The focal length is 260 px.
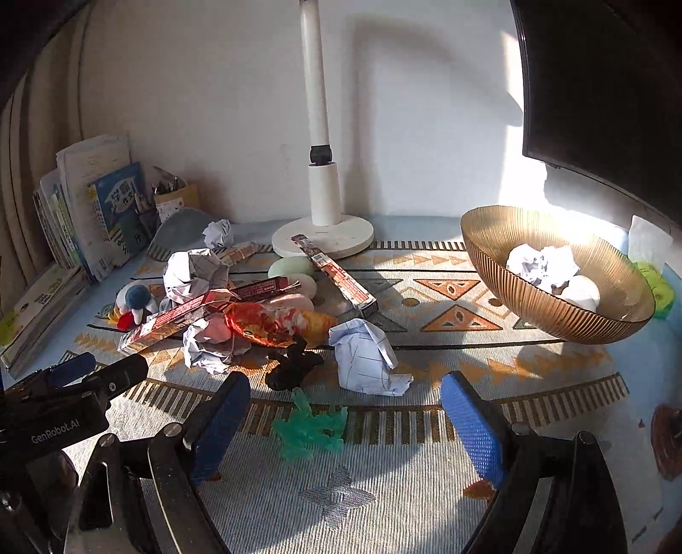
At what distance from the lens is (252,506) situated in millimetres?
118

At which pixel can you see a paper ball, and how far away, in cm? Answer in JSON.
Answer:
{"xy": [541, 264], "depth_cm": 22.9}

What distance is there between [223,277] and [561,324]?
0.280 m

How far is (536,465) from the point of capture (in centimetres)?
4.8

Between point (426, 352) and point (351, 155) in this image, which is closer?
point (426, 352)

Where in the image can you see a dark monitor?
[597,94]

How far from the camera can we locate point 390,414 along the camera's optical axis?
0.171 meters

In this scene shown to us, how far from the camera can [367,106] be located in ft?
1.150

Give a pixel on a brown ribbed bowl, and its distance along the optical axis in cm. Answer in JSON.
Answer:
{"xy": [503, 273], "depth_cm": 18.3}

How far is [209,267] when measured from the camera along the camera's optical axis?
0.644 ft

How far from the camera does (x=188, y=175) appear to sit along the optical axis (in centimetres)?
44.1

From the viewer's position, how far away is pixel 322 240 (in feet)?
1.204

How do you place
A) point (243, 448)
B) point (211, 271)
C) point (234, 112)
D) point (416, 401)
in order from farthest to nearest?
1. point (234, 112)
2. point (211, 271)
3. point (416, 401)
4. point (243, 448)

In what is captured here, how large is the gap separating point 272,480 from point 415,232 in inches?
15.40

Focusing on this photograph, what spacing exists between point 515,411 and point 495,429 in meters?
0.127

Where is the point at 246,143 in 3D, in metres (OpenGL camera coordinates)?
(-0.182, 0.297, -0.403)

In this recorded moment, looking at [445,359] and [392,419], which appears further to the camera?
[445,359]

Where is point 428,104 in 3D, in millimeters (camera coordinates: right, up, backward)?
(143, 334, -333)

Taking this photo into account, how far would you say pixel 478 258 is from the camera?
21.4 cm

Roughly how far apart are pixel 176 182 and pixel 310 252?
12.81 inches
